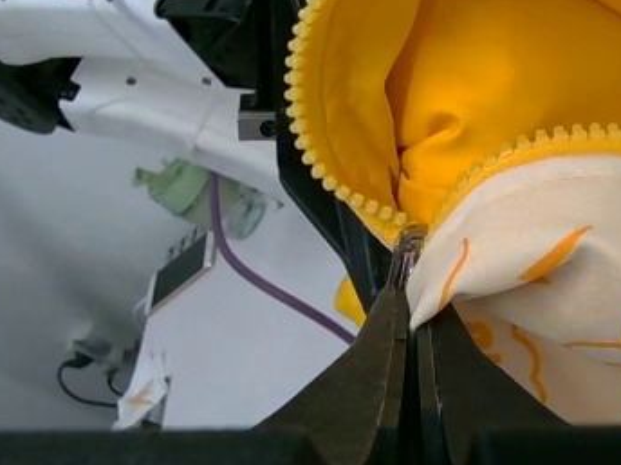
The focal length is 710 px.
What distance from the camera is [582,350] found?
12.0cm

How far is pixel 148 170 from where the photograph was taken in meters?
0.92

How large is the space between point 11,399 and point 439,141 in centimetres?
155.4

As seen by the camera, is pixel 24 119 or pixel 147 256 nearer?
pixel 24 119

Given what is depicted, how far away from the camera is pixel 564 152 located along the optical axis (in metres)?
0.13

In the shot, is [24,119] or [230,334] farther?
[230,334]

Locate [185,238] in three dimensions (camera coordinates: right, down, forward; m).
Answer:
(-0.183, 0.008, 1.112)

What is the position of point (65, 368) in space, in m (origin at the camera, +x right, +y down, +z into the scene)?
(-0.430, 0.242, 1.363)

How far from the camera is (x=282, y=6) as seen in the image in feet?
0.65

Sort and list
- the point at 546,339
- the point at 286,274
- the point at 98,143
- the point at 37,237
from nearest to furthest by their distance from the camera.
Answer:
the point at 546,339, the point at 286,274, the point at 98,143, the point at 37,237

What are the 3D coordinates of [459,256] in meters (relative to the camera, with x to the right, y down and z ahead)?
(0.025, 0.004, 0.118)

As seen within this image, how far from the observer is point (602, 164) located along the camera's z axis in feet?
0.41

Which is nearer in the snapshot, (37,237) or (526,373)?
(526,373)

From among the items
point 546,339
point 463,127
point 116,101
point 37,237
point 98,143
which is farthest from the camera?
point 37,237

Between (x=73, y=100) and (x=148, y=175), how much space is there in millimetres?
401

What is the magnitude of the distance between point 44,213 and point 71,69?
2.175 ft

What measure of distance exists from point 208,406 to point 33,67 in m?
0.46

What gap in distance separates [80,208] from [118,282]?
0.582 feet

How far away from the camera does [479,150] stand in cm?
15.0

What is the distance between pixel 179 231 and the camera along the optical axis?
44.39 inches

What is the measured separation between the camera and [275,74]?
208 mm

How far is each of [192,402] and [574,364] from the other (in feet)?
2.54

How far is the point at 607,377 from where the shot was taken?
121 millimetres
